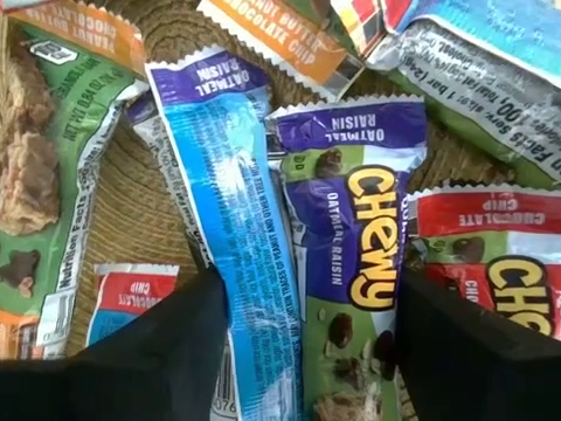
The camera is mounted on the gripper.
Prompt: Which is farther away in this picture, the spot at pixel (201, 339) or the spot at pixel (194, 75)?
[a] the spot at pixel (194, 75)
[b] the spot at pixel (201, 339)
Response: [a]

Prompt: distance from the spot at pixel (379, 267) to the purple bar at (351, 253)?
Response: 0.7 cm

Prompt: How much distance separates the camera from the spot at pixel (379, 267)?
[a] 2.0 cm
[b] 0.9 cm
[c] 9.1 cm
[d] 4.3 cm
Response: [c]

Prompt: i need the depth for the purple bar at (351, 253)
[a] 5.6 cm
[b] 24.4 cm
[c] 9.2 cm
[d] 15.0 cm
Response: [c]

Prompt: What is the distance between the spot at pixel (33, 23) and the spot at pixel (181, 71), measured point to point?
[a] 2.0 cm
[b] 4.1 cm
[c] 8.3 cm
[d] 16.9 cm
Response: [b]

Prompt: Distance of the spot at pixel (98, 29) from the lens?
[a] 9.7 cm
[b] 4.8 cm
Response: [a]

